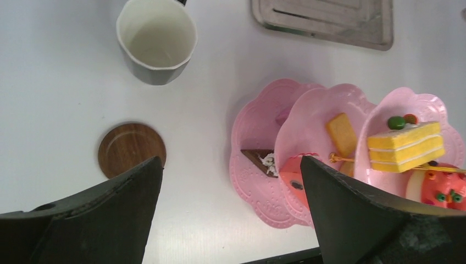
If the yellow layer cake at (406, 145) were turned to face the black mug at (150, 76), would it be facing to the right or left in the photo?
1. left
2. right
1
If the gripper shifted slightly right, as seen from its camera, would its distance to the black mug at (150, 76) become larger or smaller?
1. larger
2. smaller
1
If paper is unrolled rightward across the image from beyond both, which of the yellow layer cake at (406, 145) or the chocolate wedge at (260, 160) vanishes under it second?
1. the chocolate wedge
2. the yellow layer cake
2
